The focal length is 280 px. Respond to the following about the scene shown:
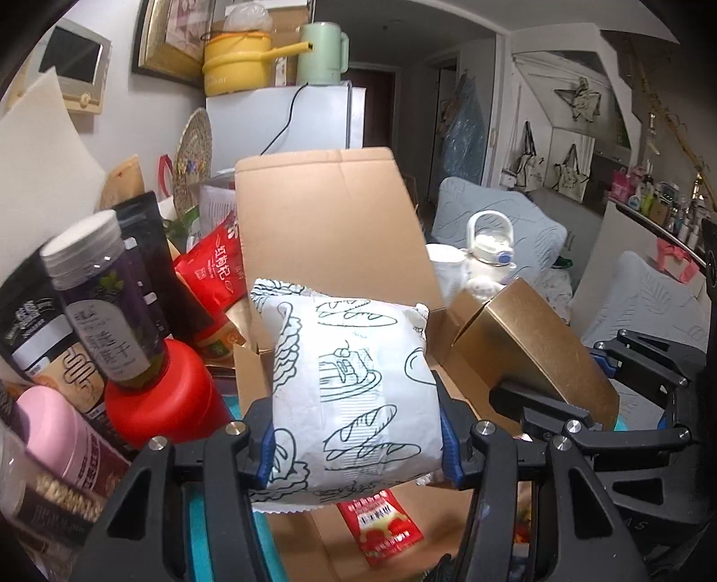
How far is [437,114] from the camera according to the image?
2.343 metres

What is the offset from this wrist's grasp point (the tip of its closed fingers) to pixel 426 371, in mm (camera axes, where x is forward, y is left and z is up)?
(-37, -25, 10)

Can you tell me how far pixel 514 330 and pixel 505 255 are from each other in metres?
0.355

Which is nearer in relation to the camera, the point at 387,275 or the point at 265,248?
the point at 265,248

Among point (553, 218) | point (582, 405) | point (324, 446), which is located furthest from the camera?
point (553, 218)

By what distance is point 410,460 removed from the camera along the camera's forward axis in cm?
7.6

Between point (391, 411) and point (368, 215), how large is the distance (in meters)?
0.290

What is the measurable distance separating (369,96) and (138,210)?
3819mm

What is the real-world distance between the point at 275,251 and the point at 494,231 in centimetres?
36.3

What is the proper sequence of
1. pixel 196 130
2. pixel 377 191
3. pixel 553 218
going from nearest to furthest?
pixel 377 191, pixel 196 130, pixel 553 218

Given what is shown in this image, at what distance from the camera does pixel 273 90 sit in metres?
0.617

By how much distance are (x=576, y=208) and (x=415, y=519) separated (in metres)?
2.276

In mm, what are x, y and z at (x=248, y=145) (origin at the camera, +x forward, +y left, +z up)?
(703, 339, 487)

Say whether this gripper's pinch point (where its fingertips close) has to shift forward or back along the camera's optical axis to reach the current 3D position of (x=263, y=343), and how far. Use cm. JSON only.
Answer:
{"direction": "forward", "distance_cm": 13.6}

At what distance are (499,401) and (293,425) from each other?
0.098 meters

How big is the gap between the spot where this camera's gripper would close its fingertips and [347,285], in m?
0.183

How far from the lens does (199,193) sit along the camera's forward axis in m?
0.414

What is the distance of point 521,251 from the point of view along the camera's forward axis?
0.551m

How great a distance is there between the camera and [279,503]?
7.5cm

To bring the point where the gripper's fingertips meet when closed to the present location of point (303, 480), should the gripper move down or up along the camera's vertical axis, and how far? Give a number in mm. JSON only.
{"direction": "down", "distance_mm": 18}

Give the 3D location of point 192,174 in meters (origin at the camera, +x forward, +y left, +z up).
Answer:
(0.416, 0.318, 0.247)

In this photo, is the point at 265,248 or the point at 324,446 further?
the point at 265,248

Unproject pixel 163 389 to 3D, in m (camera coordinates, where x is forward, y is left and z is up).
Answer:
(0.153, 0.138, -0.062)

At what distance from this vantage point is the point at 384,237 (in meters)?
0.332

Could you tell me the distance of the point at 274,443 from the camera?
0.242 feet

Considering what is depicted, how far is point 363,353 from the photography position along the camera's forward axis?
0.295 ft

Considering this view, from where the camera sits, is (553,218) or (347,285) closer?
(347,285)
